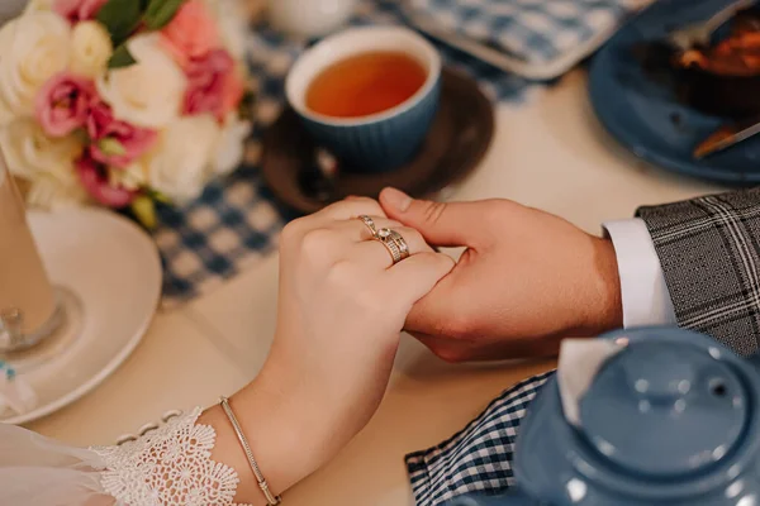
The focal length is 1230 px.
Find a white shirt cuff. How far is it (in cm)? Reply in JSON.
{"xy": [640, 275], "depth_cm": 66.2}
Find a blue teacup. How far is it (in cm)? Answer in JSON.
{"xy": [380, 127], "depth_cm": 78.5}
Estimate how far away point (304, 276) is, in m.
0.666
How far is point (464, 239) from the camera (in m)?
0.694
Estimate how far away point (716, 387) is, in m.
0.480
